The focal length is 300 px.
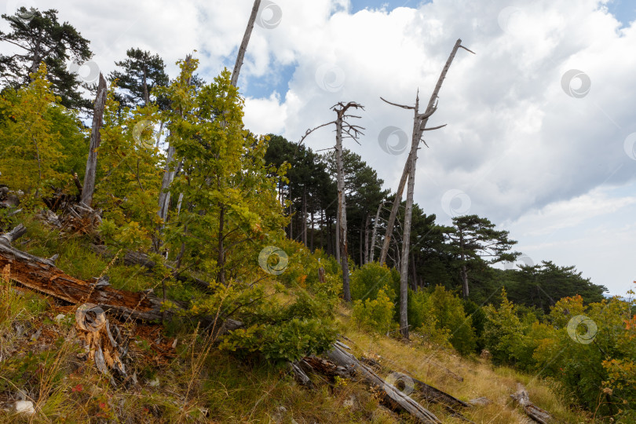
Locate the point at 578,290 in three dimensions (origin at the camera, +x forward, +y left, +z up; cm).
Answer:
(3678, -3177, -963)

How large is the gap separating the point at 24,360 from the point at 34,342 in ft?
0.70

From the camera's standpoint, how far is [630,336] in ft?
17.6

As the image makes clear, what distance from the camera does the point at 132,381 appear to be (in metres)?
2.62

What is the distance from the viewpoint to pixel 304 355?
10.4 ft

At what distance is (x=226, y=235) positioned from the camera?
3.66 metres

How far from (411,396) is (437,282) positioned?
3114 centimetres

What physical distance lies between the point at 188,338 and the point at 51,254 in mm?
2734

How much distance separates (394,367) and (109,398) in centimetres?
466

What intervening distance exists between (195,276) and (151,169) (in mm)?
1848

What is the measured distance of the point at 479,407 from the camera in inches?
201

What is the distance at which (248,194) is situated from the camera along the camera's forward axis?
391 centimetres

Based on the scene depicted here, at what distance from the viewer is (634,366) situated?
4859 millimetres

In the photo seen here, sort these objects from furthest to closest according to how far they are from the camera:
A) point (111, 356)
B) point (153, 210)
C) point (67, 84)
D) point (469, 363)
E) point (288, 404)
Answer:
point (67, 84), point (469, 363), point (153, 210), point (288, 404), point (111, 356)

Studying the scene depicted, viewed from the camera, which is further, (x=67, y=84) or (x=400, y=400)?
(x=67, y=84)

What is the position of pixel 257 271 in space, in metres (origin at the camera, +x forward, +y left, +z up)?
(4.03, 0.80, -0.79)

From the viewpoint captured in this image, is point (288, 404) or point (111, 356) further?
point (288, 404)

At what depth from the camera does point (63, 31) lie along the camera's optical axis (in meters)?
18.1

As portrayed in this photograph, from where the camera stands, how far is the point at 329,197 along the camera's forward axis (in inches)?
1219

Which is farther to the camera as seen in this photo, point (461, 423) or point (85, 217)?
point (85, 217)

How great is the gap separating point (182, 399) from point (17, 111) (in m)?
7.95

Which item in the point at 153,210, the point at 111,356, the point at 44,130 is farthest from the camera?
the point at 44,130

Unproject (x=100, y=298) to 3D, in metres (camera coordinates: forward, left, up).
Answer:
(3.37, 2.42, -0.97)
